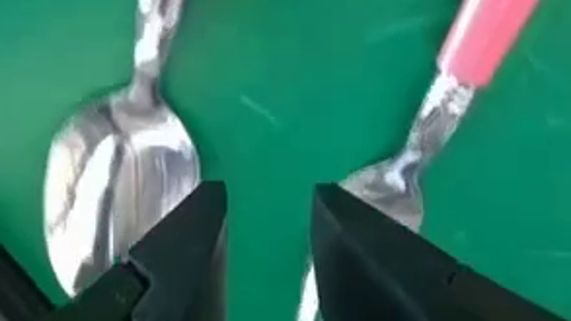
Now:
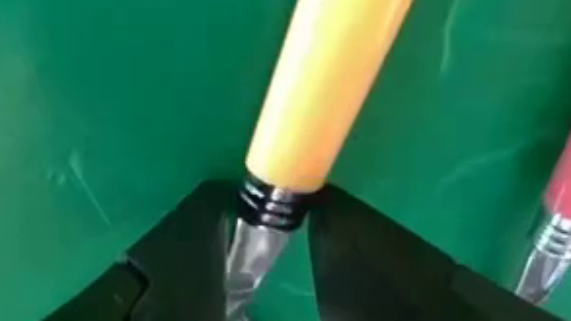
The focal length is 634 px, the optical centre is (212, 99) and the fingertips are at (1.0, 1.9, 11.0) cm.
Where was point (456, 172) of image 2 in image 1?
[381, 32]
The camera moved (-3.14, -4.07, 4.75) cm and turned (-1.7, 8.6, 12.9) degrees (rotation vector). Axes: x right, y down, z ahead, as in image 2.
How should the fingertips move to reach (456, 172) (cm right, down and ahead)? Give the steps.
In image 1: (381, 32)
Lens distortion: small
Corrected for the turn = (381, 32) rotated by (1.7, -8.6, -12.9) degrees = (263, -10)
Shift in x = 263 - 456 = -193 px
Pixels from centre = 263 - 212 = 51 px
Depth = (focal length × move right - pixels from centre × move ahead) / shift = (634 × (-3.14) - 51 × 4.75) / (-193) = (-1990.76 - 242.25) / (-193) = -2233.01 / (-193) = 11.6 cm
Right of the camera = (x - centre x) × depth / focal length = (456 - 212) × 11.6 / 634 = 4.5 cm
Down from the camera = (y - centre y) × depth / focal length = (172 - 99) × 11.6 / 634 = 1.3 cm
Offset = (right, down, depth) - fingertips = (4.5, 1.3, 11.6) - (1.0, 1.9, 11.0) = (3.5, -0.6, 0.6) cm
Between the fingers? maybe
